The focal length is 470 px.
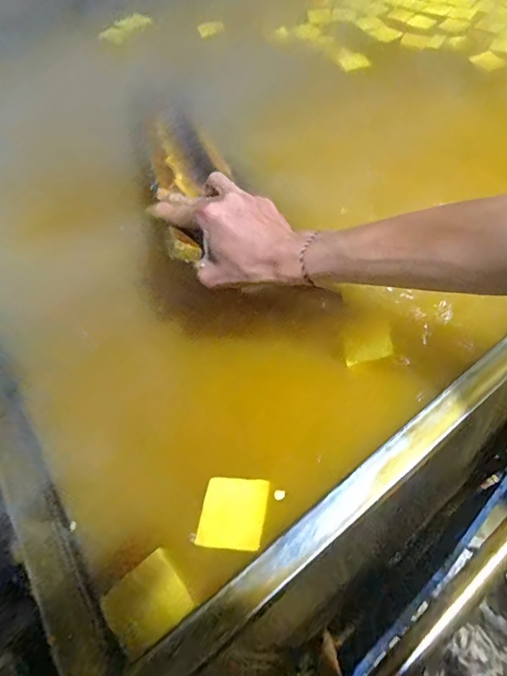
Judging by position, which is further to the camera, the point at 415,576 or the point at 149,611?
the point at 415,576

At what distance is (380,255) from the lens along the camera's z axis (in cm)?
34.4

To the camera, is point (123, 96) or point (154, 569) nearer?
point (154, 569)

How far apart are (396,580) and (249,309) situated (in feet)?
2.18

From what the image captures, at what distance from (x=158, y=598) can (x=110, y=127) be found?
2.990 feet

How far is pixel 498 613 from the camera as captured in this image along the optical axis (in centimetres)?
85.7

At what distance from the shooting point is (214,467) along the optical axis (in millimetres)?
488

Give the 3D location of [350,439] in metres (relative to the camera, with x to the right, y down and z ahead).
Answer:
(0.101, 0.096, 0.481)

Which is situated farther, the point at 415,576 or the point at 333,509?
the point at 415,576

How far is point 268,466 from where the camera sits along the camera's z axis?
483mm

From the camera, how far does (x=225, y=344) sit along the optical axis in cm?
54.7

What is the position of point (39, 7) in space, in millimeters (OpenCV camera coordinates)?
(-399, -634, 903)

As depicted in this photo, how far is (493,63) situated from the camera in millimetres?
718

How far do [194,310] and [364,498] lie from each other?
0.28 meters

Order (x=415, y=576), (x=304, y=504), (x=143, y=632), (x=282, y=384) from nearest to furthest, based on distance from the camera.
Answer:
(x=143, y=632)
(x=304, y=504)
(x=282, y=384)
(x=415, y=576)

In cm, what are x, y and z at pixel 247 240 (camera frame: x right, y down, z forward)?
(-0.2, -8.7, 40.9)

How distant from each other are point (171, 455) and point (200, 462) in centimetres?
2.8

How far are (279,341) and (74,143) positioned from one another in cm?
75.1

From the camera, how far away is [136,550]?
454mm

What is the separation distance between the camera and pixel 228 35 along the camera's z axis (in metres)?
0.91

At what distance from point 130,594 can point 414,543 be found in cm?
69.2

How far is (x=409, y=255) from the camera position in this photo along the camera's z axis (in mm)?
331

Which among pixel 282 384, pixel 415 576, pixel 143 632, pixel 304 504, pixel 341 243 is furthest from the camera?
pixel 415 576
